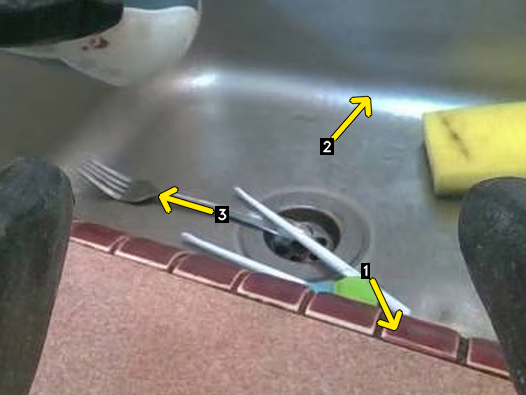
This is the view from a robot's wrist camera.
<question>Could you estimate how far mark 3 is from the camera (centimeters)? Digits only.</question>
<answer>44.6</answer>
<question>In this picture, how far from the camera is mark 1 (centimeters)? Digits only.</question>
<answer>15.8</answer>
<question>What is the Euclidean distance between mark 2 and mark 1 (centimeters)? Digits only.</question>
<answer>35.2</answer>
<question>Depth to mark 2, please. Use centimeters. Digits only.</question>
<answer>48.8</answer>
